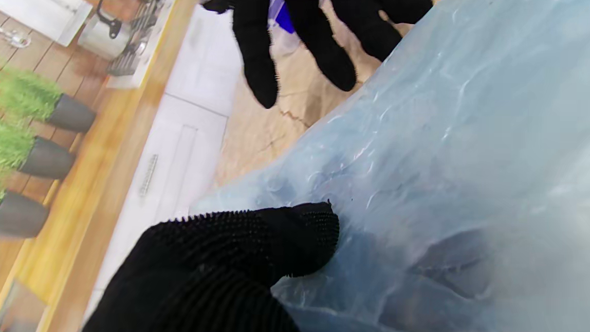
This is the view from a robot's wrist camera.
**How much larger is the depth of point <140, 67> than that of point <5, 74> in mm? No need to be exact. Digits only.**
149

**From the camera's point of view, which is nearer: point <118, 121> or point <217, 135>?**
point <118, 121>

**Estimate how far from the lens point <70, 256> is. [mm] No need to be exact. Digits only.**
354

**Estimate the distance that separates point <70, 256> and point <217, 135>. [mm] No need to be exact. Digits only.**
303

**Between point <5, 74> and point <118, 121>, how far is it in mm? No need to be exact. Digits only.**
144

